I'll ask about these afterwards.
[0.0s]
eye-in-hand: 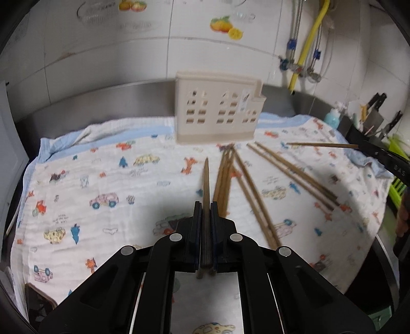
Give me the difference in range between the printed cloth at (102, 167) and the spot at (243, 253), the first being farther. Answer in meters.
approx. 0.183 m

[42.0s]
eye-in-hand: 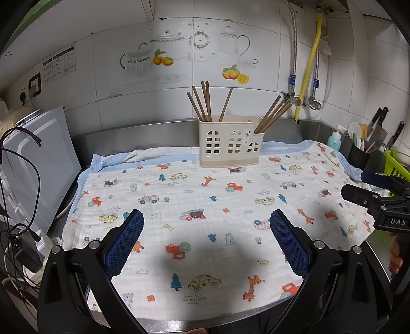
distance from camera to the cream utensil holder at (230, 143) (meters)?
approx. 0.439 m

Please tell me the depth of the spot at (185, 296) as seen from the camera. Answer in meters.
approx. 0.182 m

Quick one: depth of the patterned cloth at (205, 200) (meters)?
approx. 0.363 m

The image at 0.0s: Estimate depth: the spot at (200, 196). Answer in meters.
approx. 0.236 m

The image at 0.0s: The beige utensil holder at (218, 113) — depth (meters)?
approx. 0.299 m

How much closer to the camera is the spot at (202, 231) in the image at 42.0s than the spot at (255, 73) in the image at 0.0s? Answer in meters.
0.126 m

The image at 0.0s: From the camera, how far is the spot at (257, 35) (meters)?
approx. 0.326 m

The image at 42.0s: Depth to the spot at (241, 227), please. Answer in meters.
approx. 0.300 m

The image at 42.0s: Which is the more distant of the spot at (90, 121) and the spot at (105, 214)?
the spot at (90, 121)

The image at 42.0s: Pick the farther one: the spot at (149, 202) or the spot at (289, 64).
the spot at (289, 64)

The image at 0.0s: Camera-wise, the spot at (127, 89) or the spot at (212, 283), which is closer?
the spot at (212, 283)

